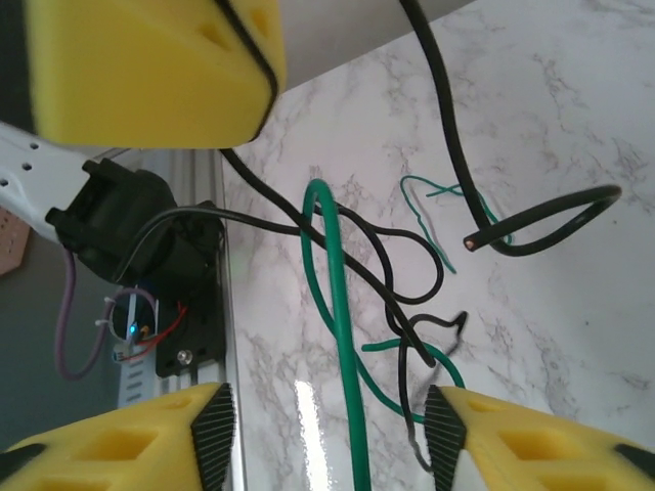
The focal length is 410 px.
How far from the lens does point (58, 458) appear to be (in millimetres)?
61

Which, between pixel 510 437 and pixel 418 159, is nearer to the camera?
pixel 510 437

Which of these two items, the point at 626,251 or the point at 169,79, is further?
the point at 626,251

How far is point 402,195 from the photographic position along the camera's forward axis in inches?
15.23

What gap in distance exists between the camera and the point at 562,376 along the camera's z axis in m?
0.263

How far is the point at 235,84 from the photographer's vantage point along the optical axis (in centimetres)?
6.9

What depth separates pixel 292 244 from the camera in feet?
1.330

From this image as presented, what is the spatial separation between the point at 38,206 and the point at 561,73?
475mm

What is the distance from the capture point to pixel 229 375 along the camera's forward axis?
35.4 cm

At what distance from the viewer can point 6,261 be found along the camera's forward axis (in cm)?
53.5

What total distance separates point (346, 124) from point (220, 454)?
0.432 metres

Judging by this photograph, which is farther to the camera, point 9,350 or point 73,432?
point 9,350

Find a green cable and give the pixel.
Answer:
[346, 348]

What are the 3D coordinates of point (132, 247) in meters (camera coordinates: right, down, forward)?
(-0.150, -0.001, 0.310)

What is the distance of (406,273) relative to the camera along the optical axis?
1.125 feet

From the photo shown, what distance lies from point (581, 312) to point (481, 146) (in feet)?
0.587

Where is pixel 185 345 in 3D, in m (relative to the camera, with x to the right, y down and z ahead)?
(-0.132, 0.090, 0.376)

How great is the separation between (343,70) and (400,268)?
0.314 metres
